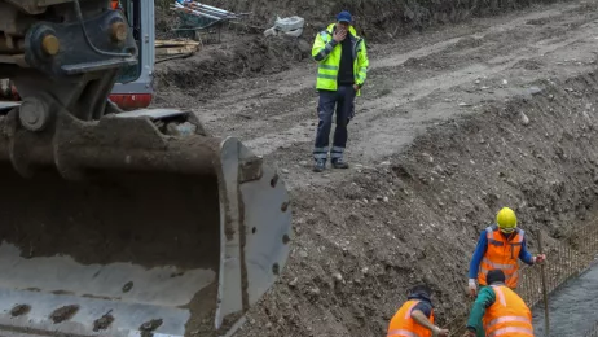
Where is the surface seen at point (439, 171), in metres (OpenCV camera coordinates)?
(1.69, 0.04, 14.60)

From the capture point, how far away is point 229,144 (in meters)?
5.65

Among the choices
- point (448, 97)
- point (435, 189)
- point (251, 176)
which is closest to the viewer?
point (251, 176)

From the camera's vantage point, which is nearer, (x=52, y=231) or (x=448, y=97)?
(x=52, y=231)

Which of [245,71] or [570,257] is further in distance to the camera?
[245,71]

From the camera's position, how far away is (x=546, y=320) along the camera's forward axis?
12.3 meters

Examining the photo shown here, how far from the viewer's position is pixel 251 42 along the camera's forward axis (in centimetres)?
1984

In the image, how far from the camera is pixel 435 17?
23.9 m

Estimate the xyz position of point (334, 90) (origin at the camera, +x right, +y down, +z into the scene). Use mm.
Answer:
(374, -820, 12780)

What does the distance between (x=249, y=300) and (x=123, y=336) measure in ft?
2.05

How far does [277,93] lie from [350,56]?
192 inches

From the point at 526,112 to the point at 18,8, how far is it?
1221 cm

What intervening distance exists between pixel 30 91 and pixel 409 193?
8162 mm

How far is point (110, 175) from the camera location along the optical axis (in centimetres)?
631

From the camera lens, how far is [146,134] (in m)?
5.87

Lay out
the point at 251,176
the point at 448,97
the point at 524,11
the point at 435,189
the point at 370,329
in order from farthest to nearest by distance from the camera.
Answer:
the point at 524,11, the point at 448,97, the point at 435,189, the point at 370,329, the point at 251,176

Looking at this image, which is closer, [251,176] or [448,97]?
[251,176]

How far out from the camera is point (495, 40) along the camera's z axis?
72.5 feet

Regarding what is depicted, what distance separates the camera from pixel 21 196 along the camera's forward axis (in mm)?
6646

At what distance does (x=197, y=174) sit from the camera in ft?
19.1

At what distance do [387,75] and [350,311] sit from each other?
24.7 feet

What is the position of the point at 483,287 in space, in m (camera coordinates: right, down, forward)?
(1.56, 1.01, 10.31)

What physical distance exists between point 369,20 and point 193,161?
1674 centimetres
